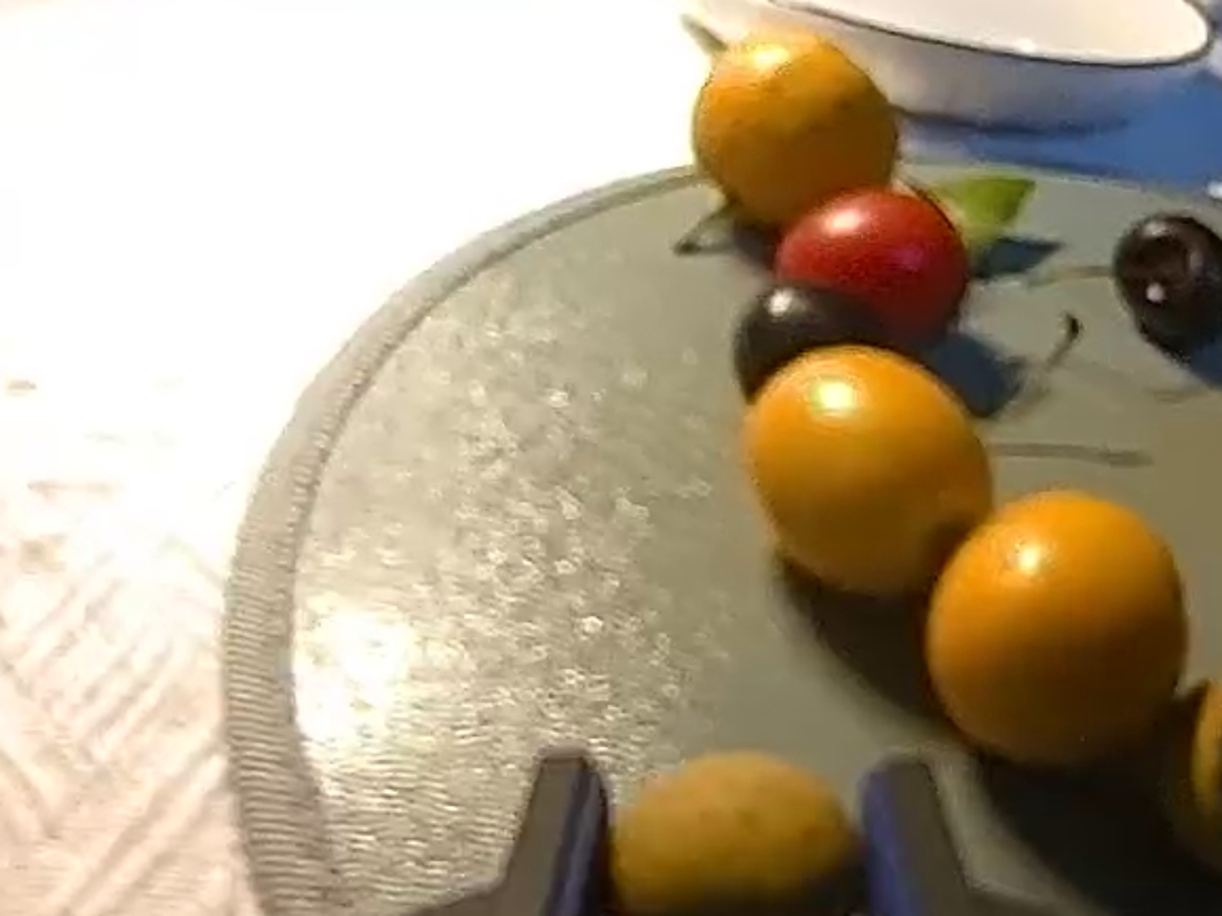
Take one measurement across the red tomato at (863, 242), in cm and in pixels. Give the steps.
True span ~ 3.2 cm
Opposite edges: (809, 213), (963, 296)
Span in pixels = sqrt((963 - 809)**2 + (296 - 213)**2) = 175 px
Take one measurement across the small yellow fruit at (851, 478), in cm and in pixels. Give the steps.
True span ~ 3.2 cm
Opposite edges: (786, 561), (932, 378)
Span in pixels = sqrt((932 - 786)**2 + (561 - 378)**2) = 234 px
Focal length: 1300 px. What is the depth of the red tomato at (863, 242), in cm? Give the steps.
Depth = focal length * true span / span in pixels = 1300 * 3.2 / 175 = 23.8 cm
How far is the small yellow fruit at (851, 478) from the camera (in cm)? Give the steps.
Depth = focal length * true span / span in pixels = 1300 * 3.2 / 234 = 17.8 cm
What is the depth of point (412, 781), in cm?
14.9
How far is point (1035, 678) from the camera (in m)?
0.147
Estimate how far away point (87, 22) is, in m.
0.340
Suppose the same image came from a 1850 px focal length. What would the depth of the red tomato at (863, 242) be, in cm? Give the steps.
Depth = focal length * true span / span in pixels = 1850 * 3.2 / 175 = 33.8 cm
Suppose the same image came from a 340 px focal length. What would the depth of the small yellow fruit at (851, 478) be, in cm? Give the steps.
Depth = focal length * true span / span in pixels = 340 * 3.2 / 234 = 4.6 cm
